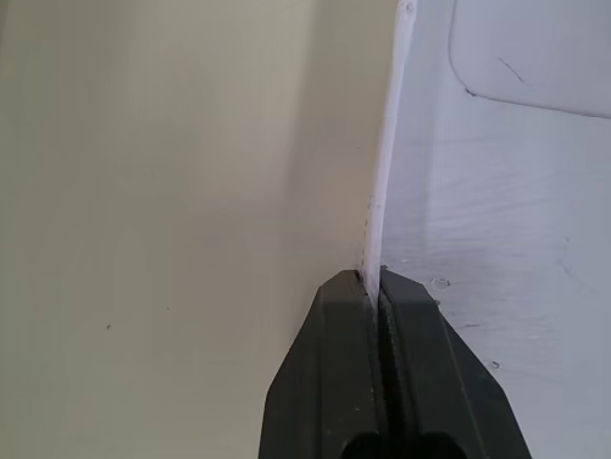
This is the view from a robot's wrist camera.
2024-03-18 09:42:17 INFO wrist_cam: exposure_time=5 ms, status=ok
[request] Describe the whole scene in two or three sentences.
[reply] A dark gripper reaches up from the bottom of the view, with its jaws around a thin white edge. To the left is a plain beige surface with a few tiny specks, and to the right is a scuffed, whitish surface with a curved line near the top corner.
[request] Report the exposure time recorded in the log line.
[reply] 5 ms
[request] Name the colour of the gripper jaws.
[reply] Black or dark grey
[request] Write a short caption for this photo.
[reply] Dark gripper at a thin white edge
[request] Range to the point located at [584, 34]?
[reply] 10.8 cm
